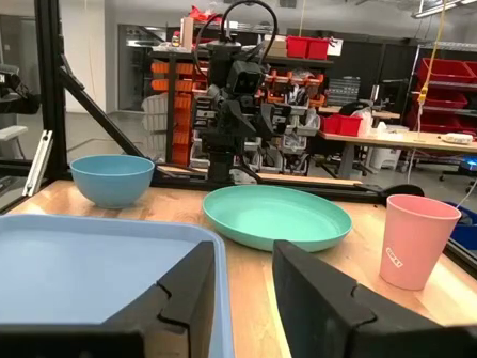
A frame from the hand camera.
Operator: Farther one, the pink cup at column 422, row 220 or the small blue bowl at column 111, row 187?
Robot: The small blue bowl is the more distant one.
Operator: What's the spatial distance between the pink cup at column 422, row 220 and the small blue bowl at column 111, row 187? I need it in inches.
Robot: My estimate is 17.7 inches.
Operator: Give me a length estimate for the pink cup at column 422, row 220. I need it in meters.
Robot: I make the pink cup at column 422, row 220 about 0.121 meters.
